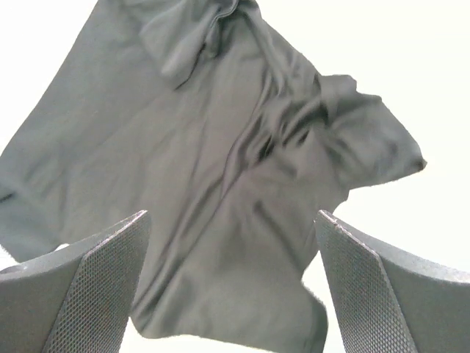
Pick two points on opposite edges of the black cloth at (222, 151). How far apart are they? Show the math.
Real span ≈ 35.9 cm
Edge pixels: (135, 297), (287, 43)
Span in the image = sqrt((287 - 135)^2 + (297 - 43)^2) = 296 px
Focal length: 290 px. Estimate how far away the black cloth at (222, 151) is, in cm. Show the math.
Distance from the camera = focal length * real span / span in the image = 290 * 35.9 / 296 = 35.2 cm
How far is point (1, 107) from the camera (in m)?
0.414
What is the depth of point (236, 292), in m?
0.330
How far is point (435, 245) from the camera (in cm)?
29.7
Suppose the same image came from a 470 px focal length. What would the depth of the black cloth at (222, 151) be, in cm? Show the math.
Distance from the camera = focal length * real span / span in the image = 470 * 35.9 / 296 = 57.0 cm
